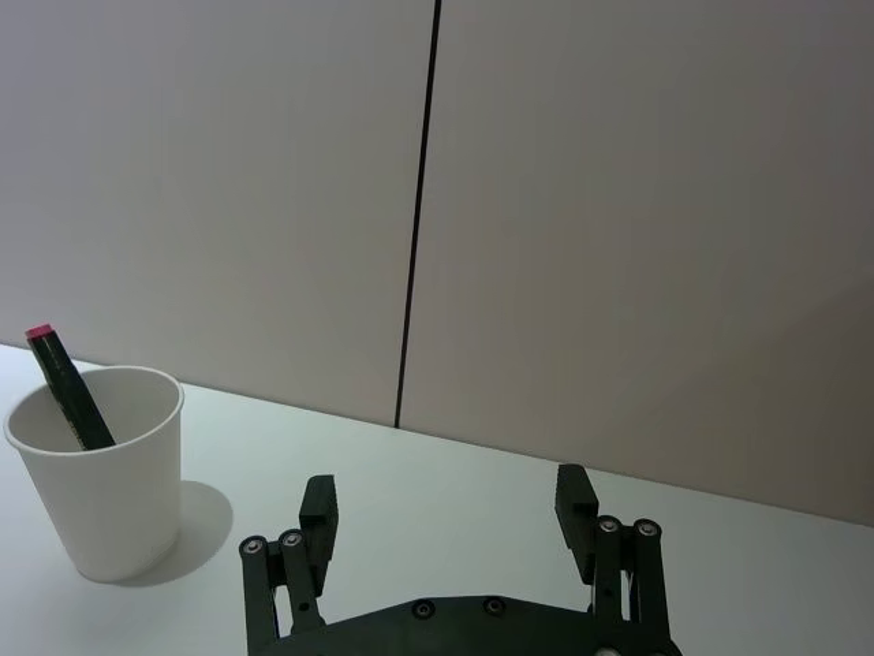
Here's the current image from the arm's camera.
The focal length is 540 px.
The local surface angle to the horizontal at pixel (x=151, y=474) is 87°.
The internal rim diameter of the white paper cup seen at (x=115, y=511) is 7.9 centimeters.
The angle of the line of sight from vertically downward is 55°.
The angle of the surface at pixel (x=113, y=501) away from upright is 1°.
